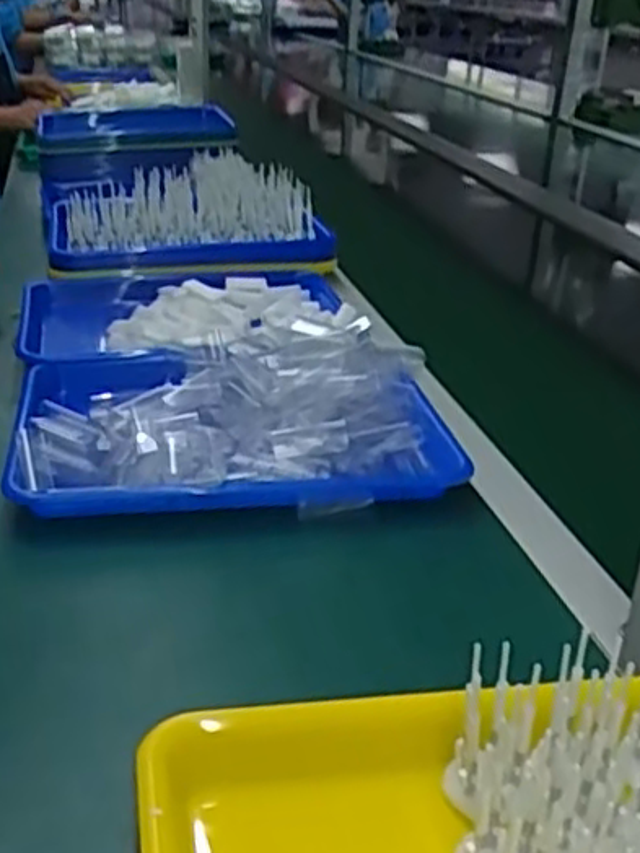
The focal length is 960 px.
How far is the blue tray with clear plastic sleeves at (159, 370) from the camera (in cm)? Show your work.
Edge pixels: (0, 485), (470, 461)
Physical size ≈ 36.9 cm
Size in pixels = √((470 − 0)² + (485 − 461)²) = 471 px
Depth = focal length × physical size ÷ size in pixels = 960 × 36.9 ÷ 471 = 75.2 cm
